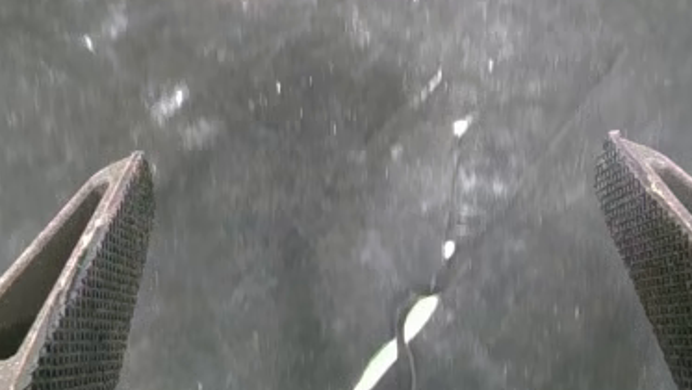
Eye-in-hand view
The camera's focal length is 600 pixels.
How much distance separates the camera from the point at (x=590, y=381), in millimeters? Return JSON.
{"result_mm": 224}
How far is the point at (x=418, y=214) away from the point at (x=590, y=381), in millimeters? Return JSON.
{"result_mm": 89}
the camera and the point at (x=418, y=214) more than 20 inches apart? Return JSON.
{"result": false}
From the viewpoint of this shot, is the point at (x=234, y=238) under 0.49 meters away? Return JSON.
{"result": true}
